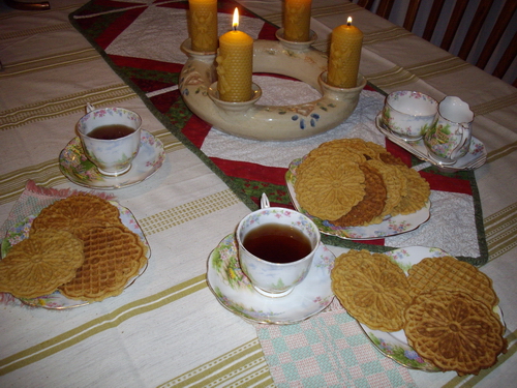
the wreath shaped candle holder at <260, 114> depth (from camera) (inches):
33.1
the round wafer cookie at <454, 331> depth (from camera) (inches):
23.1
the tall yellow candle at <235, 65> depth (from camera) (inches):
31.1
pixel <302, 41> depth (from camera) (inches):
39.1
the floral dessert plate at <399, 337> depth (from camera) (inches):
23.6
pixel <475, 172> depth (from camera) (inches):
33.7
